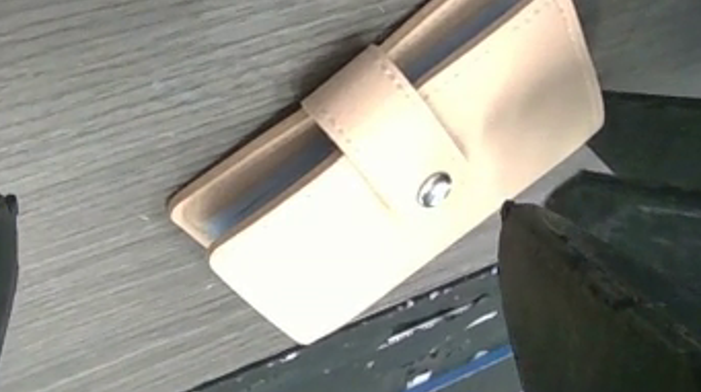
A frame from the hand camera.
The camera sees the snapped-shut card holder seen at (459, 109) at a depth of 21.1 centimeters.
